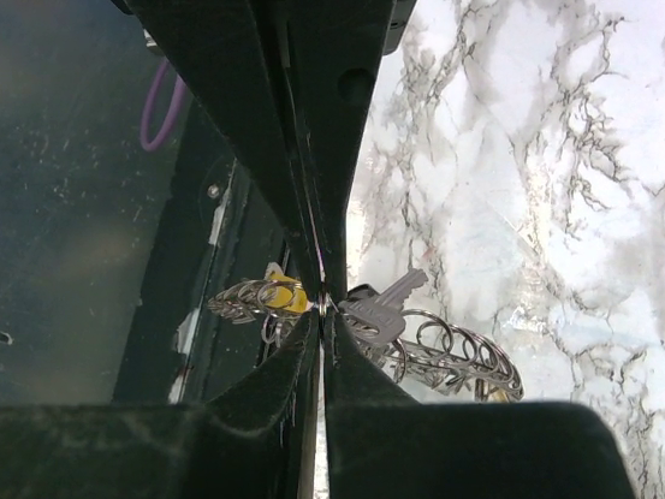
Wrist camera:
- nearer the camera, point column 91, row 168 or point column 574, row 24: Point column 574, row 24
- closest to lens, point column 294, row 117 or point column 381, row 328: Point column 294, row 117
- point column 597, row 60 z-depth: 15.1 inches
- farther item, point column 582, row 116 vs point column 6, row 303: Point column 6, row 303
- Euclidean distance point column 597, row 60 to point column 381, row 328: 14.0 inches
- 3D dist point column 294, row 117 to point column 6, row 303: 18.4 inches
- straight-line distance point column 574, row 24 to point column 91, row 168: 18.4 inches
